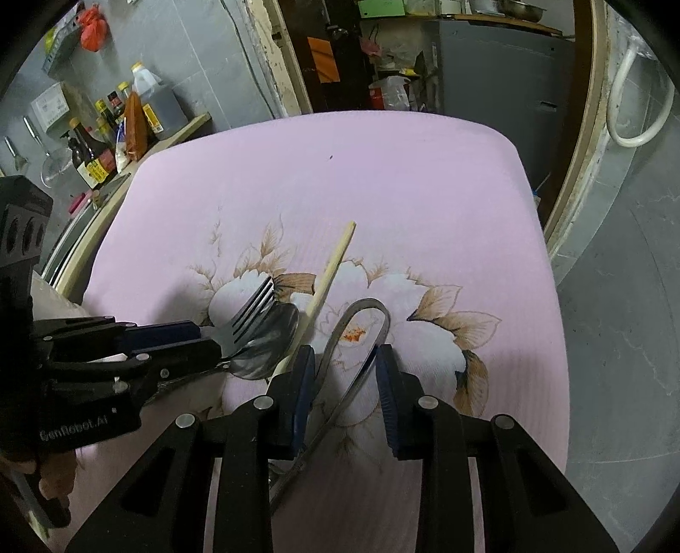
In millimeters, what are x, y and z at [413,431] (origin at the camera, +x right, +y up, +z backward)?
(23, -45, -71)

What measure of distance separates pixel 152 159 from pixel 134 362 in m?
0.345

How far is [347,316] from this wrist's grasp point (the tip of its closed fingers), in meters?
0.023

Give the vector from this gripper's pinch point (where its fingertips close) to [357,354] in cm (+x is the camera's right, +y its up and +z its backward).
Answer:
(0.7, 0.3, 0.2)

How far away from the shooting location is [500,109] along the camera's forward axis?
60.4 cm

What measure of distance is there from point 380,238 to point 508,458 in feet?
0.453

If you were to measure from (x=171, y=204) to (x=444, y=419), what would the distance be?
0.315 metres

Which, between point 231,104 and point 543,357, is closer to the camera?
point 543,357

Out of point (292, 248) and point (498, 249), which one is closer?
point (498, 249)

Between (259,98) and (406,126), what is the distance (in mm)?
465

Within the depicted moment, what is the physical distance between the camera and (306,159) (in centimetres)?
21.8

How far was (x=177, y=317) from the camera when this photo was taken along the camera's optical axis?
0.168 m

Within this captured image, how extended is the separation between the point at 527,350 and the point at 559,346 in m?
0.022

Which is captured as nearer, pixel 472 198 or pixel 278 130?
pixel 472 198

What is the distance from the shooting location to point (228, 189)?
0.755 ft

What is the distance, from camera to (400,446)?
0.066 meters

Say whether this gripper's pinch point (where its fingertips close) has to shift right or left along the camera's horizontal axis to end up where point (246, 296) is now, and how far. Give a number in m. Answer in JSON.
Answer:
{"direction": "left", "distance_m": 0.063}

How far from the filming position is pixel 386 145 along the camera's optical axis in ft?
0.661

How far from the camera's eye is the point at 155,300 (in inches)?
7.17

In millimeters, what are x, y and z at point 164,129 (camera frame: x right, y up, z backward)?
(-445, 397, -452)

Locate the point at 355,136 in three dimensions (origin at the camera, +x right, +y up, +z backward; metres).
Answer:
(0.013, 0.140, -0.215)

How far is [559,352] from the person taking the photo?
0.096 metres

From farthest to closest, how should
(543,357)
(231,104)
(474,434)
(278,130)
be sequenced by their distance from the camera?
(231,104)
(278,130)
(543,357)
(474,434)

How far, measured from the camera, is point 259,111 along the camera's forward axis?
50.3 cm

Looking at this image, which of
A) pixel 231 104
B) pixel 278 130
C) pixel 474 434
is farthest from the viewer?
pixel 231 104

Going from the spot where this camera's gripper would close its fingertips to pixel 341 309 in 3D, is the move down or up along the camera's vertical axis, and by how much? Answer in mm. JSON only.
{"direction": "up", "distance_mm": 25}

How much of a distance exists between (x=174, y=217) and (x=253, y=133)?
0.130 meters
